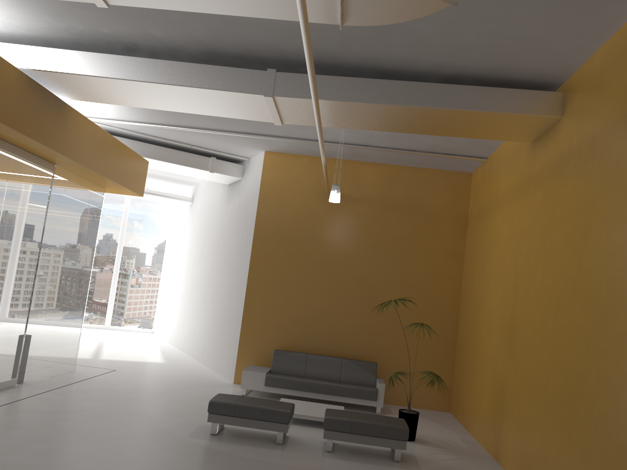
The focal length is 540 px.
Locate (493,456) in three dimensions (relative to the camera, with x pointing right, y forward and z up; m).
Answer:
(2.35, 7.07, -2.88)

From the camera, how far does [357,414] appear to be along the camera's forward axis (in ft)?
22.0

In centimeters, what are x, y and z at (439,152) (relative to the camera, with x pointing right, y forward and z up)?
(216, 930, 142)

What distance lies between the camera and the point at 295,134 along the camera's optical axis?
9.34m

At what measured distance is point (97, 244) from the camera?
1675 cm

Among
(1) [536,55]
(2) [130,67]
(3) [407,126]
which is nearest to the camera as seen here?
(1) [536,55]

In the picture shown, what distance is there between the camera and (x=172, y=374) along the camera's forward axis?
10.4 m

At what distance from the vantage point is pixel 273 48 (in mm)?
6118

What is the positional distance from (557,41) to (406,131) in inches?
86.2

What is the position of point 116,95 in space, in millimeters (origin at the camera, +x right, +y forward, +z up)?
(-2537, 6977, 1790)

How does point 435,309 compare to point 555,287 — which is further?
point 435,309

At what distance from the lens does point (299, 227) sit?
10457 mm

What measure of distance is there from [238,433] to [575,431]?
3.86 m

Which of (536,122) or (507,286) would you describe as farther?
(507,286)

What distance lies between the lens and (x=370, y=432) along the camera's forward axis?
6.38 meters

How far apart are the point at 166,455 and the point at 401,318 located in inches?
220

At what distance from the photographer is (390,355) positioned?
1008cm

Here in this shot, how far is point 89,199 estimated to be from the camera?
9352 mm

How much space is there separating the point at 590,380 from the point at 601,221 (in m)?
1.38

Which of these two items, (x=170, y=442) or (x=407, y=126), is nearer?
(x=170, y=442)

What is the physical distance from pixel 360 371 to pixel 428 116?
5051mm

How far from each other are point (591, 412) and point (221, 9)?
4.62 meters

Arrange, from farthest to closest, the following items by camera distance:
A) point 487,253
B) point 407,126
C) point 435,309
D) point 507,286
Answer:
point 435,309 > point 487,253 > point 507,286 > point 407,126
